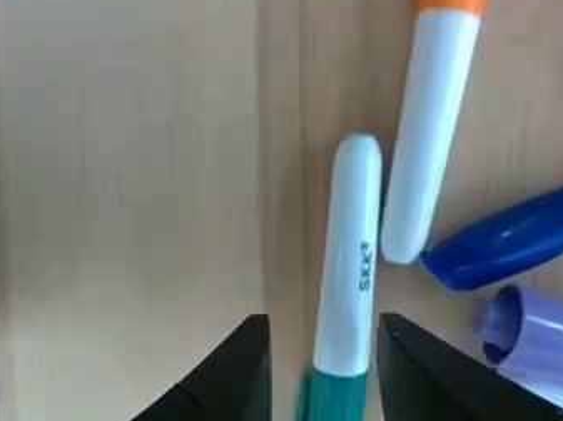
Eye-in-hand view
To shove the orange-capped marker at column 428, row 106 toward the middle of the image, which side of it do you press on, left or right?
right

In photo terms, if a rope tied to the orange-capped marker at column 428, row 106 is pulled rightwards, does the orange-capped marker at column 428, row 106 move toward the centre or away from the centre?
away from the centre

